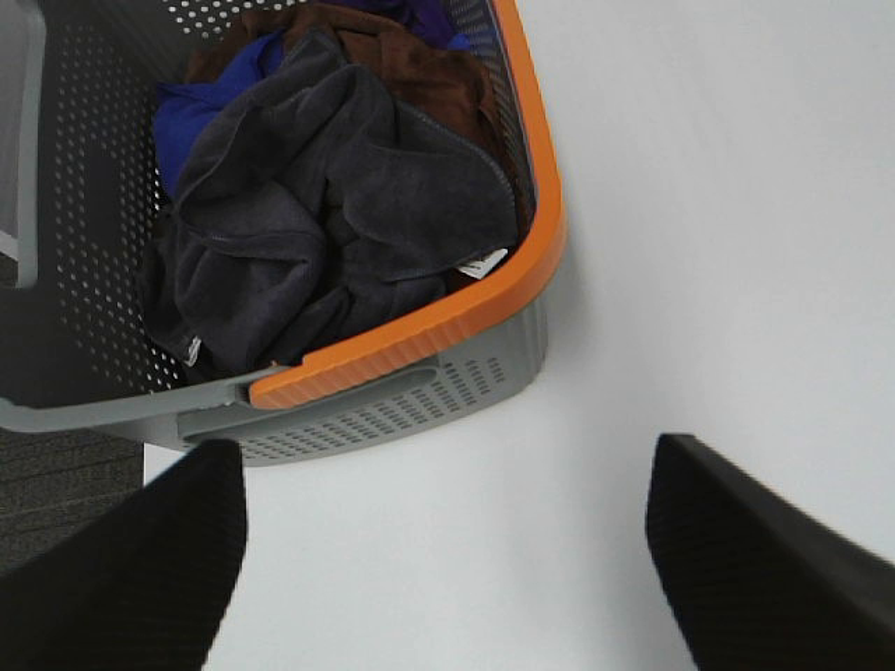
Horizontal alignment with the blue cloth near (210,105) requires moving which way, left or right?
I'm going with left.
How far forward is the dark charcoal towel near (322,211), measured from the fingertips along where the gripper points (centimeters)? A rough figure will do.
33 cm or so.
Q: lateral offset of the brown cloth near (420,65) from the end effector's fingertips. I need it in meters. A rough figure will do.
Roughly 0.01 m left.
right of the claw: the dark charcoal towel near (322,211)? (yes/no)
No
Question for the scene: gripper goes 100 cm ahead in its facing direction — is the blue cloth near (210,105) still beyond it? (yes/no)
No
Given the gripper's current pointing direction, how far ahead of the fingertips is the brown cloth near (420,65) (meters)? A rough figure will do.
Around 0.37 m to go.
